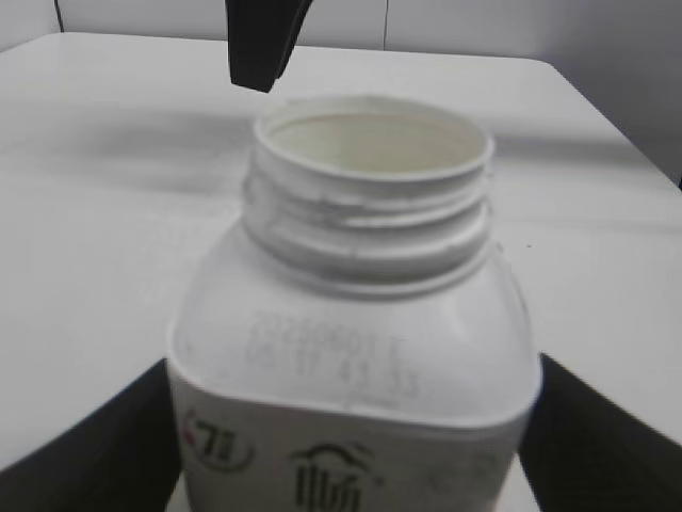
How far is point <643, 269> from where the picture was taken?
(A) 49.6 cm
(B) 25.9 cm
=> B
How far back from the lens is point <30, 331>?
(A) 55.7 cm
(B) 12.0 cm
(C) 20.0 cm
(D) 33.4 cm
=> C
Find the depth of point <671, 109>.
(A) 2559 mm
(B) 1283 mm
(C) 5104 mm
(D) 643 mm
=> D
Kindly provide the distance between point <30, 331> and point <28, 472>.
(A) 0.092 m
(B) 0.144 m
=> B
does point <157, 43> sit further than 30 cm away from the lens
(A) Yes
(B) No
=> A
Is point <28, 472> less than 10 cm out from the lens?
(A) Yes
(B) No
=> A
